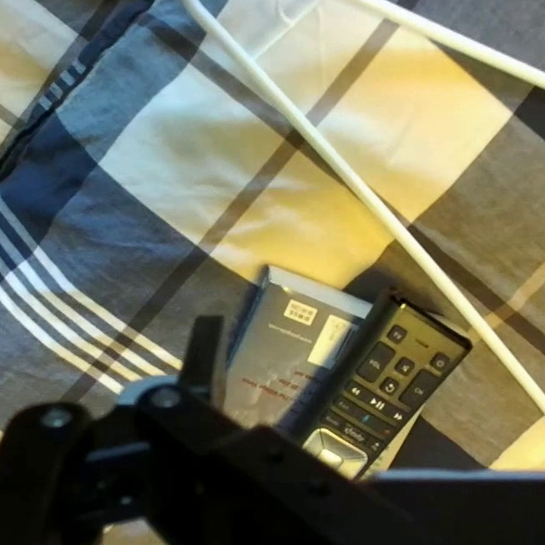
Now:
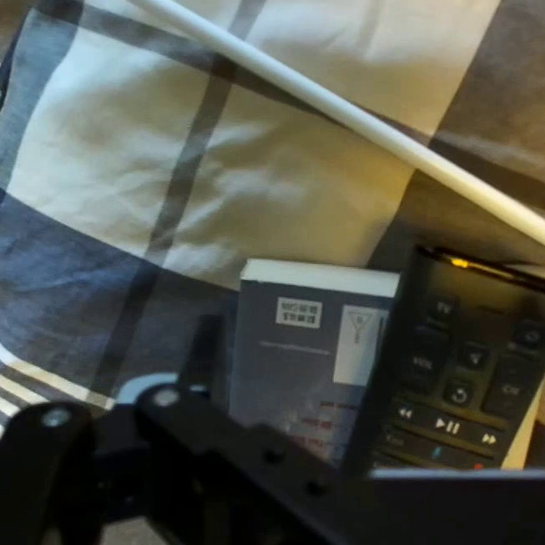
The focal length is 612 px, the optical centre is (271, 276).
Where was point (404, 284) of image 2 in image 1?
[374, 313]
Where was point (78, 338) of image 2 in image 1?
[131, 287]
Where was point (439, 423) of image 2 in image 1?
[373, 401]
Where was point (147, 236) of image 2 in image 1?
[204, 231]
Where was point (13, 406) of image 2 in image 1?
[62, 325]
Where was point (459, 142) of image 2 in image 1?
[426, 231]
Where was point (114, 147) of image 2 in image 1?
[198, 163]
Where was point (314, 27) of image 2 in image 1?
[361, 134]
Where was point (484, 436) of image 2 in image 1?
[395, 414]
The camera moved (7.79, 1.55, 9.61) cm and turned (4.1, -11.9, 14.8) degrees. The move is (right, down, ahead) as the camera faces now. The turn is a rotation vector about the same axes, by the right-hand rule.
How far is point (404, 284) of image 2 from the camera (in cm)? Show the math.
Same point in image 1: (374, 313)
Lens distortion: small
With the camera's turn undone = (374, 313) rotated by (-4.1, 11.9, -14.8) degrees = (524, 314)
Disparity in x = 524 - 404 = 120 px
Pixels from centre = 524 - 271 = 253 px
Depth = (focal length × move right - pixels from centre × move ahead) / disparity = (612 × 7.79 - 253 × 9.61) / 120 = (4767.48 - 2431.33) / 120 = 2336.15 / 120 = 19.5 cm
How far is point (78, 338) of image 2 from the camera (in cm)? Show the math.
Same point in image 1: (131, 287)
Lens distortion: small
With the camera's turn undone = (131, 287) rotated by (-4.1, 11.9, -14.8) degrees = (272, 348)
Disparity in x = 272 - 78 = 194 px
Pixels from centre = 272 - 271 = 1 px
Depth = (focal length × move right - pixels from centre × move ahead) / disparity = (612 × 7.79 - 1 × 9.61) / 194 = (4767.48 - 9.61) / 194 = 4757.87 / 194 = 24.5 cm
